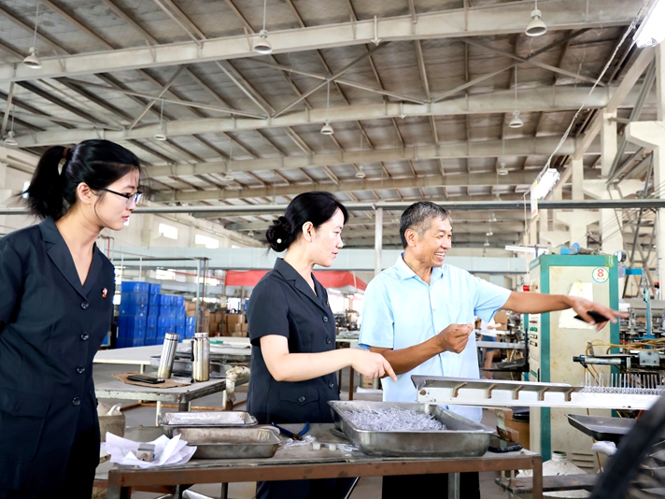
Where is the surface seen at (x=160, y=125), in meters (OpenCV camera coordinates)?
(-3.16, -2.27, 9.54)

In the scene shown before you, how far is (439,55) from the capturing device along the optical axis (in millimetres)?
7481

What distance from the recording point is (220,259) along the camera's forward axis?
37.9 ft

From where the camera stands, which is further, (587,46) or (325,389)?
(587,46)

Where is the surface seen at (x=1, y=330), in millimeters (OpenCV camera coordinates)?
(-750, 183, 1186)

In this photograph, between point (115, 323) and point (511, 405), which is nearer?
point (511, 405)

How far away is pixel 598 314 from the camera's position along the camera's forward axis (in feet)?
5.63

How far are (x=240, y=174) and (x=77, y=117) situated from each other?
410 cm

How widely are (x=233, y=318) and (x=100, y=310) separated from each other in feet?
32.5

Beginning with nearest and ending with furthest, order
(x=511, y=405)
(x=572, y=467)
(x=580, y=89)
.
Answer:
(x=511, y=405), (x=572, y=467), (x=580, y=89)

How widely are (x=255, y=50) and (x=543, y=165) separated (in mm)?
8570

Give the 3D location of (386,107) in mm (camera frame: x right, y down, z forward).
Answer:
(903, -2377, 8672)

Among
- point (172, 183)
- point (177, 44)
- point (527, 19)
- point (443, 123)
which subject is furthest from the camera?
point (172, 183)

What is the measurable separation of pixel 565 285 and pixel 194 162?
10.1 meters

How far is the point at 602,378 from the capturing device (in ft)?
11.1

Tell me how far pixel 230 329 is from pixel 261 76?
5.44 m

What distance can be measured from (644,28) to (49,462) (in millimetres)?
4570

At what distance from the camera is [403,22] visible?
6161 mm

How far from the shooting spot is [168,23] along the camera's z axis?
6.68 metres

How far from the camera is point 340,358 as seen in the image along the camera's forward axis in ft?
4.37

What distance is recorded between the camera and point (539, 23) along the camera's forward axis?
16.9 ft

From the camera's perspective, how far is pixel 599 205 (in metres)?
2.80

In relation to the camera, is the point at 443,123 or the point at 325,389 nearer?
the point at 325,389
